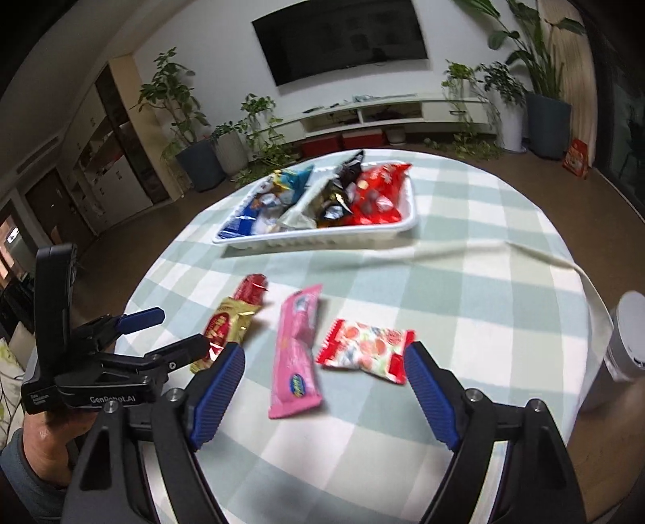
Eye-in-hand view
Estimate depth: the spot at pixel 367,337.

18.2 centimetres

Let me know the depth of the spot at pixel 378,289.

23.0 centimetres

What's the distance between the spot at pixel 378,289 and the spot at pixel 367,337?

6.2 centimetres

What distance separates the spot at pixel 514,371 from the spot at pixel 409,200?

21.5 centimetres

